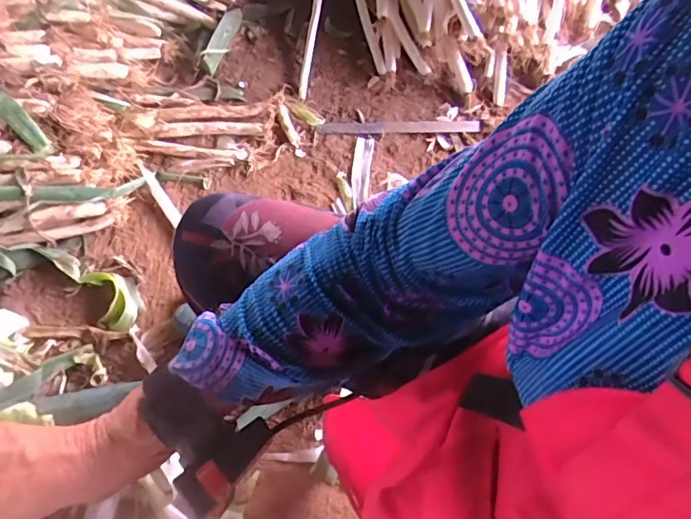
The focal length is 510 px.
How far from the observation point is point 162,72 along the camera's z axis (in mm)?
1082

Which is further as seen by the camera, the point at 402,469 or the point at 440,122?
the point at 440,122

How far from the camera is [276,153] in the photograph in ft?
3.420

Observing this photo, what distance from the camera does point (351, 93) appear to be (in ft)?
3.682

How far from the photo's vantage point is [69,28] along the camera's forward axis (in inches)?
37.29

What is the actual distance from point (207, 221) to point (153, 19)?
2.961 ft

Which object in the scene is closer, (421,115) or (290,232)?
(290,232)

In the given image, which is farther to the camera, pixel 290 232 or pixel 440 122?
pixel 440 122

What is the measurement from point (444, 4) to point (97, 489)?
103.2 cm

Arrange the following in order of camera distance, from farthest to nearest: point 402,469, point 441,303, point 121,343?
point 121,343 > point 402,469 > point 441,303

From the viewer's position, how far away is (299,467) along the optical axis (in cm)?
77.2

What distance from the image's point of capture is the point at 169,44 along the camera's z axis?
109.9 cm

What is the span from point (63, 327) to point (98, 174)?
0.270 m

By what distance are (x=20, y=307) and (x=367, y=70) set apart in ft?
2.747

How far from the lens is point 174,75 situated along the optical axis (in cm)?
110.5

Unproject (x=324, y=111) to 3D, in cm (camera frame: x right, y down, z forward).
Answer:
(-4.6, -32.0, 111.4)

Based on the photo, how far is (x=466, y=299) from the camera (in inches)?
14.98

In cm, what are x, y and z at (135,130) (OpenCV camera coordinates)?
(-41.6, -25.4, 101.5)

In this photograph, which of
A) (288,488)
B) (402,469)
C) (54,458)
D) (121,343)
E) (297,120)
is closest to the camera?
(54,458)

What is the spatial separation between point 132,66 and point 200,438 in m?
0.892

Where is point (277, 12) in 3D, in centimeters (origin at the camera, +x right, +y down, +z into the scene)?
(-15.9, -57.7, 120.1)

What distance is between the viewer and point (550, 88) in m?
0.267

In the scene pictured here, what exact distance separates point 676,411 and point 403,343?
0.197 m
